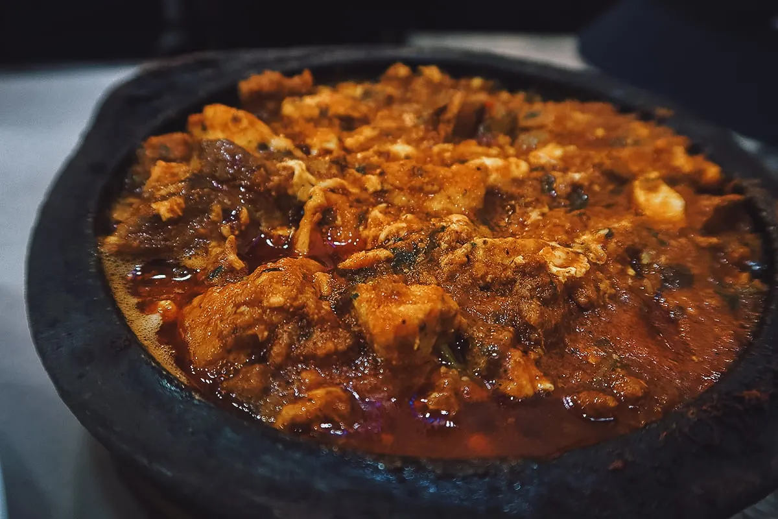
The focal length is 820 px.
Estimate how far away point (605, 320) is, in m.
0.211
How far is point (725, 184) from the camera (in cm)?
26.6
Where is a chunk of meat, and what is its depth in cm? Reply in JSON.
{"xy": [264, 318], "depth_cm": 19.6}
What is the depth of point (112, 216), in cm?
23.8
